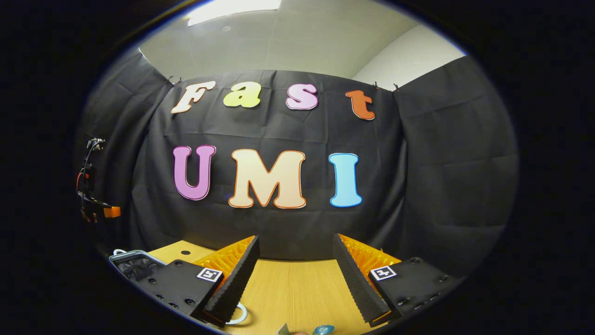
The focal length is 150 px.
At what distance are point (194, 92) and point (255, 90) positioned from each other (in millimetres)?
480

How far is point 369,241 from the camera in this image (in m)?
0.740

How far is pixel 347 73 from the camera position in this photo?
192.8 cm

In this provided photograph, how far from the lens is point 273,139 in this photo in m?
0.733

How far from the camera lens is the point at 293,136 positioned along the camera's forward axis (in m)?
0.754

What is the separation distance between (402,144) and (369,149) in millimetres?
349

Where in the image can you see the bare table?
(293, 288)

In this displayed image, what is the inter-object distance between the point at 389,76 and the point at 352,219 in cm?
176.3

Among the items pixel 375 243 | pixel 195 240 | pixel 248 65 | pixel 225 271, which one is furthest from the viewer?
pixel 248 65

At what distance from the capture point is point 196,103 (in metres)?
0.705

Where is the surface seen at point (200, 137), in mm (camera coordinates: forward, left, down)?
(669, 527, -211)

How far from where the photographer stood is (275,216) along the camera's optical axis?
0.660 meters

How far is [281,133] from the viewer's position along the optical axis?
74.7cm

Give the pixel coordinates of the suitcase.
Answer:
(132,262)

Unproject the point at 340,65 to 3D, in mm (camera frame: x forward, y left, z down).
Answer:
(1753, -706, -1926)

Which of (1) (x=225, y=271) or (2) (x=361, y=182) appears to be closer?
(1) (x=225, y=271)

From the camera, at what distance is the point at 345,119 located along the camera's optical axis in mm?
820

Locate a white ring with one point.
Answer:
(242, 317)

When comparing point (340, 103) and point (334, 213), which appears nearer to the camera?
point (334, 213)

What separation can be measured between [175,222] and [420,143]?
1.627m
